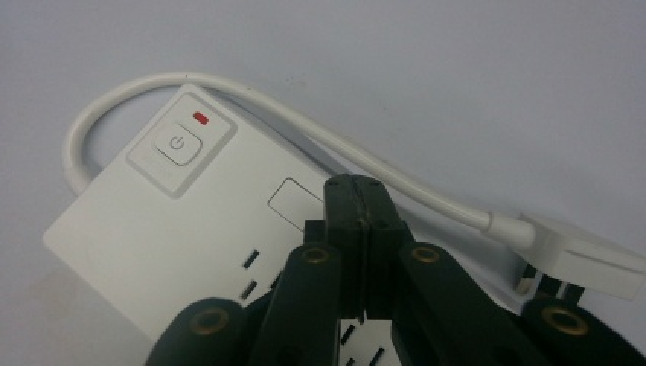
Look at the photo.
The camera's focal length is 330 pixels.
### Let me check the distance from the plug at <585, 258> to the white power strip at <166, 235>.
14.8 centimetres

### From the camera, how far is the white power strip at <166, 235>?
12.3 centimetres

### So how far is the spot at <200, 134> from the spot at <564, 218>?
16.1 centimetres

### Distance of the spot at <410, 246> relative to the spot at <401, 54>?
12.5 centimetres

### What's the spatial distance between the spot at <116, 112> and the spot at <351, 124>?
11.5 centimetres

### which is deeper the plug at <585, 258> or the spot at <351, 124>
the spot at <351, 124>

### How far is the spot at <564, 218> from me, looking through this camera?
14.7 centimetres

